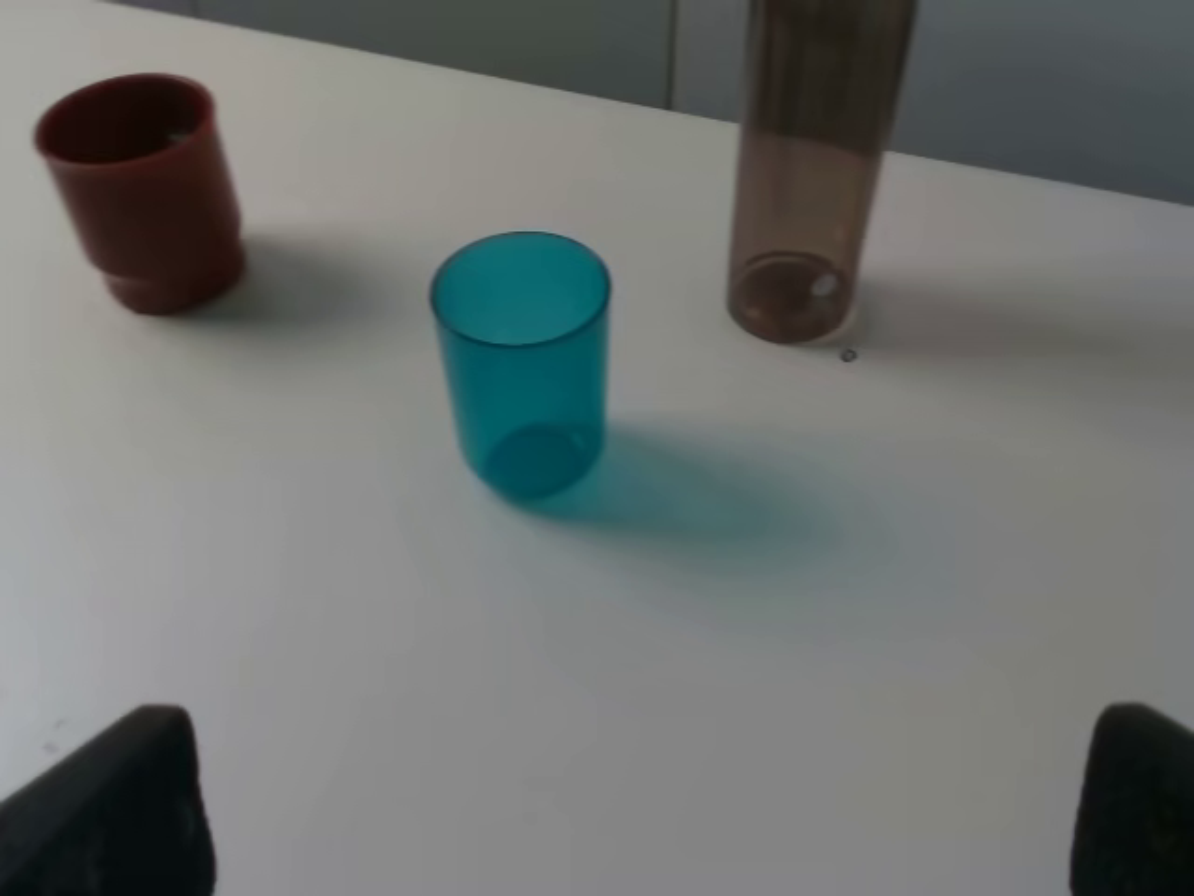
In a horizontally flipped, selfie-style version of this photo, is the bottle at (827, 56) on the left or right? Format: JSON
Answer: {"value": "left"}
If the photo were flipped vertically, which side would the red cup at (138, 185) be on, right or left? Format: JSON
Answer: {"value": "left"}
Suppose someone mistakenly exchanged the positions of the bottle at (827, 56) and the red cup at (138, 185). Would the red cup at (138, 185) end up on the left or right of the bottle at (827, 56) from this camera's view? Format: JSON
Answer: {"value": "right"}
